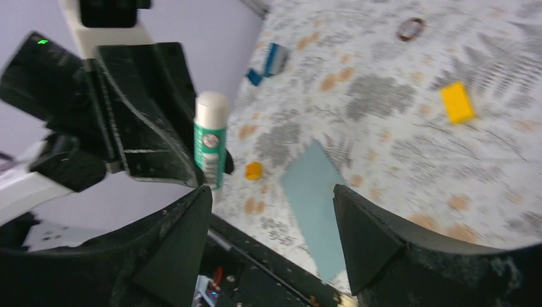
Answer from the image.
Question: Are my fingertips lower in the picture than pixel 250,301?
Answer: no

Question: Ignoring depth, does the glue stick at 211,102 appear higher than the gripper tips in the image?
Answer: yes

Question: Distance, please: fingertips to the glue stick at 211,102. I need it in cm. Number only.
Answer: 6.0

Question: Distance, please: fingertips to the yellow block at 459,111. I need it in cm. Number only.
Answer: 29.3

